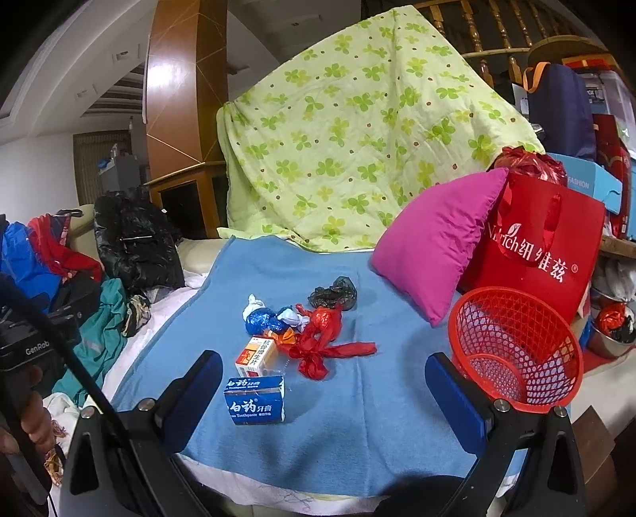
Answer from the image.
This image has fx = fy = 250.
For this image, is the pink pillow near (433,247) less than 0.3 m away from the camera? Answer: no
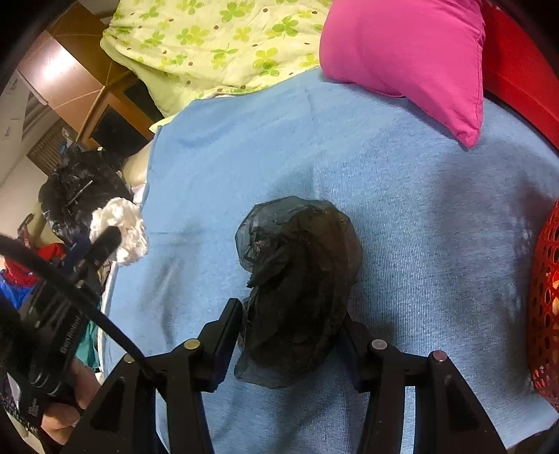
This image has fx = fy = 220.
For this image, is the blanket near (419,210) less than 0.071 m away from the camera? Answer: no
